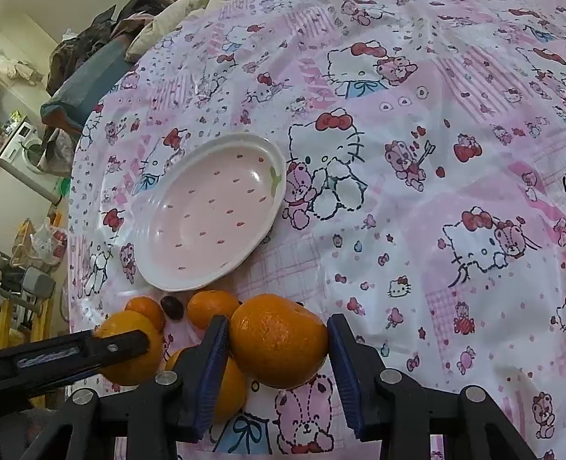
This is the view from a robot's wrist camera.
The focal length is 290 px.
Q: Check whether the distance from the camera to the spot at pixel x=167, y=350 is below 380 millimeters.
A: yes
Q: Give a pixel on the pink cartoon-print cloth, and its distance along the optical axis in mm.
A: x=456, y=171, 216 millimeters
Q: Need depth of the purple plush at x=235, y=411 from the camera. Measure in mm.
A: can't see any purple plush
